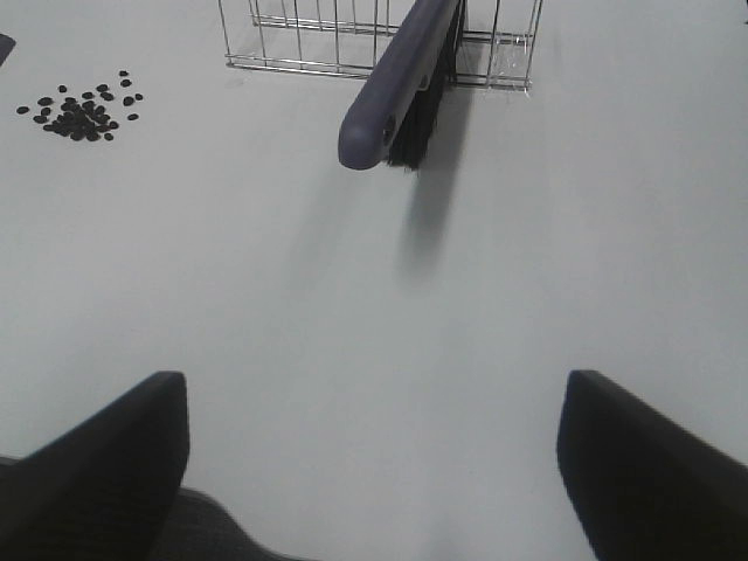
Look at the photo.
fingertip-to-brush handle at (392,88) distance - 26.5 cm
